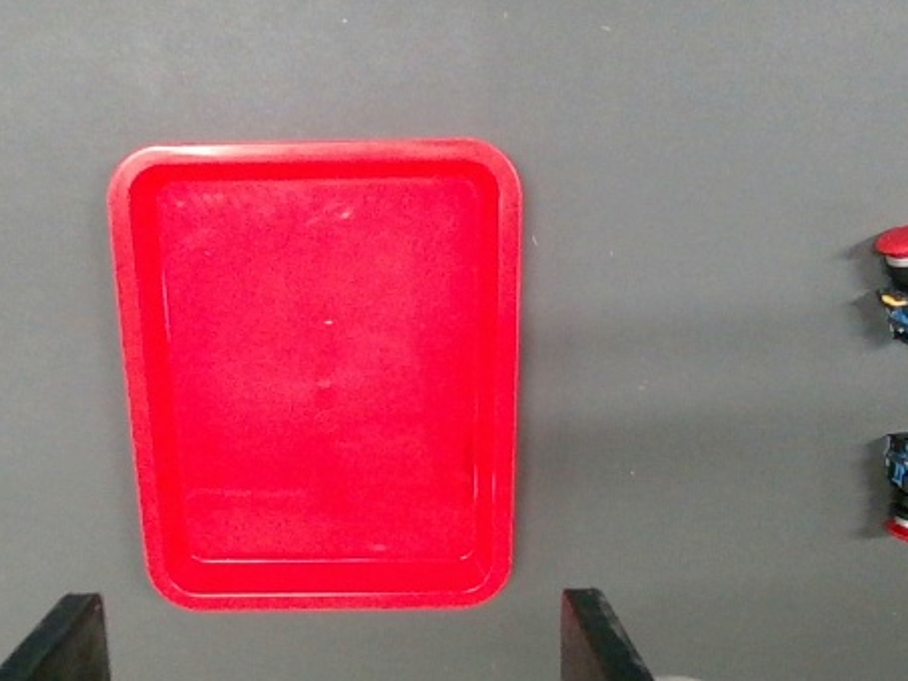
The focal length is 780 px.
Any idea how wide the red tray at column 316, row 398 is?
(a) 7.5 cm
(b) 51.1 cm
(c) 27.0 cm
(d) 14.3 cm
c
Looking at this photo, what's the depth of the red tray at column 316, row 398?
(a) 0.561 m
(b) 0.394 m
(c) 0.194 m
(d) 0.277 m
a
